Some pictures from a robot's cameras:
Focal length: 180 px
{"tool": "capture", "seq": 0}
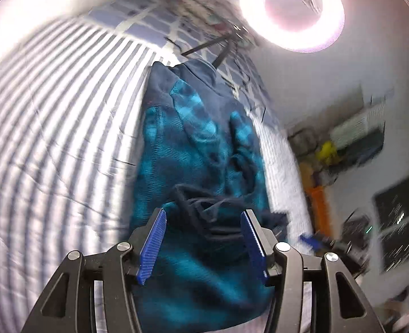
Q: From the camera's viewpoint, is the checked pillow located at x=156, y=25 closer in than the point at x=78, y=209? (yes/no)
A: no
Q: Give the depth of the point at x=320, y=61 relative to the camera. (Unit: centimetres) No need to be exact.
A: roughly 124 centimetres
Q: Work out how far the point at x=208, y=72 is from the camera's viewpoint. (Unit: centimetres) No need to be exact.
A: roughly 39 centimetres
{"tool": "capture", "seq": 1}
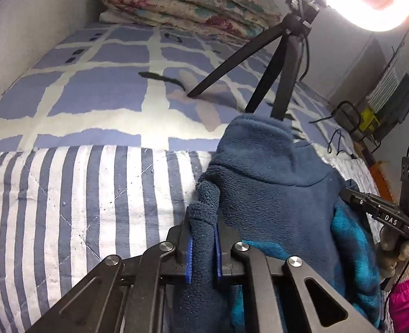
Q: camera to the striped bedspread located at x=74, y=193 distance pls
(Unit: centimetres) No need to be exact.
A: roughly 10 centimetres
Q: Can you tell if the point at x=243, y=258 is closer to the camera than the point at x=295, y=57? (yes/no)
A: yes
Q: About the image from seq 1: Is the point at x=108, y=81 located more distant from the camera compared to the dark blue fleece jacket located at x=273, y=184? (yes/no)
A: yes
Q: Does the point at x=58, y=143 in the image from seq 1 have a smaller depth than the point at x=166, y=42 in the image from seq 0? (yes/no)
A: yes
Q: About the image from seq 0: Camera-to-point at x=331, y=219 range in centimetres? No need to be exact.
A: roughly 140 centimetres
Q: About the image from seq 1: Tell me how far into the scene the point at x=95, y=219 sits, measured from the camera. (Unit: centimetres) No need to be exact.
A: roughly 10 centimetres
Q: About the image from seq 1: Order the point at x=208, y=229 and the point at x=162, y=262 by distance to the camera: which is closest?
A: the point at x=162, y=262
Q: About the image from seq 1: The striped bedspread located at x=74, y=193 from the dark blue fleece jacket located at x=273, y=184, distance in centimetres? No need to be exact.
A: roughly 15 centimetres
